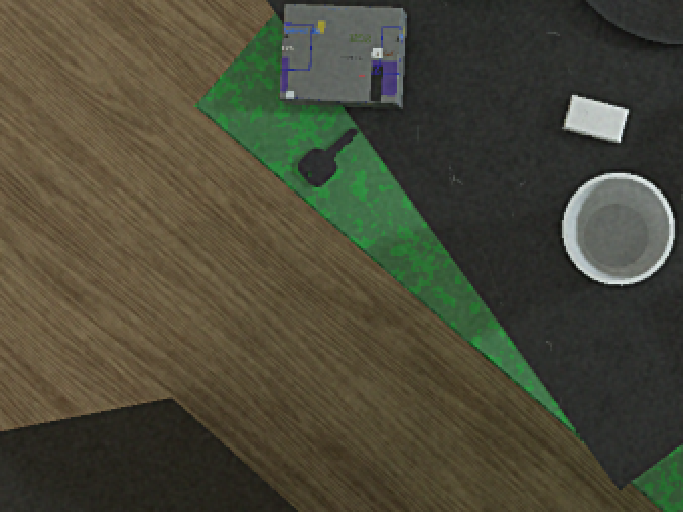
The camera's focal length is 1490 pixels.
Operator: What's the camera's distance to the spot at pixel 508,164? Round it.
Robot: 1.1m
Operator: I want the one farther from the camera, the spot at pixel 87,53 or the block located at 595,119.
Robot: The spot at pixel 87,53
Operator: is the spot at pixel 502,381 closer than 1m to the camera
Robot: No
Operator: I'm trying to figure out if the spot at pixel 192,257 or the spot at pixel 472,226 is closer to the camera. Which?
Robot: The spot at pixel 472,226
Operator: What distance separates the spot at pixel 573,242 from the camera? Round it.
Robot: 1.0m
